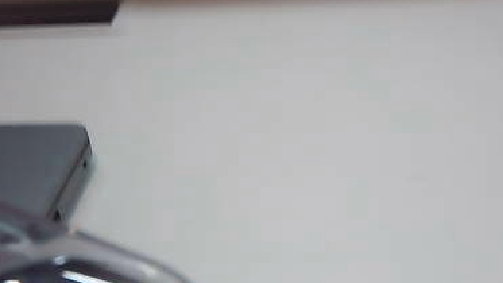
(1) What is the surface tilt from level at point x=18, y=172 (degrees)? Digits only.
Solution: 0
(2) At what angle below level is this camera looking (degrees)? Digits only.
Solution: 34
